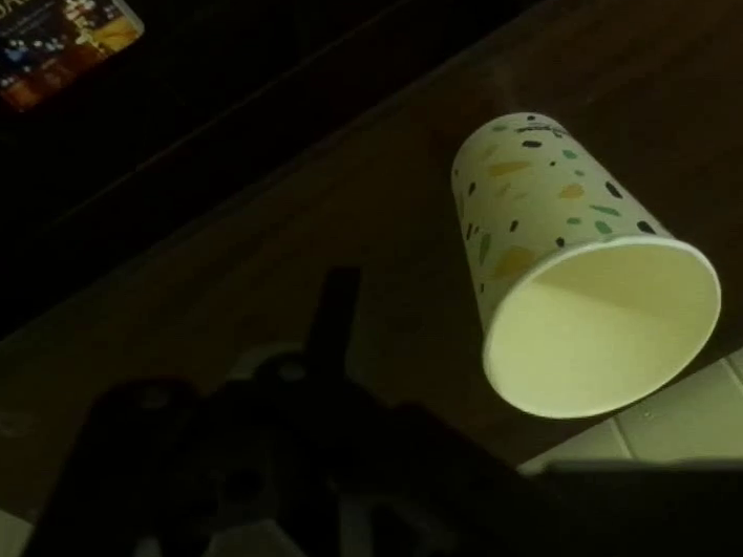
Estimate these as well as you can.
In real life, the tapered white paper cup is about 11.4 centimeters long.
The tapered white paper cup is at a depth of 32.3 centimeters.
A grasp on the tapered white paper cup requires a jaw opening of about 7.7 centimeters.
